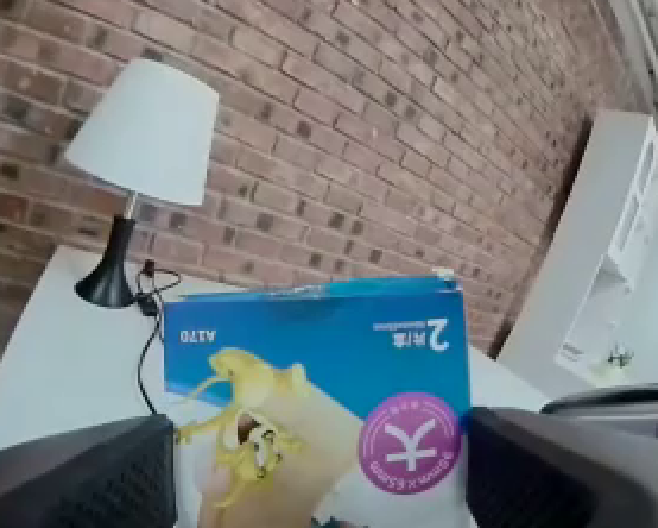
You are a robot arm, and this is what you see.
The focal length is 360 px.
please estimate depth for point (466,274)
(A) 272.7cm (B) 135.0cm
-> B
Looking at this photo, what's the depth of the bandage box at (319,491)?
(A) 17.9cm (B) 8.4cm
-> B
Depth reading at point (614,170)?
(A) 92.2cm (B) 279.7cm (C) 133.5cm (D) 193.3cm
-> C
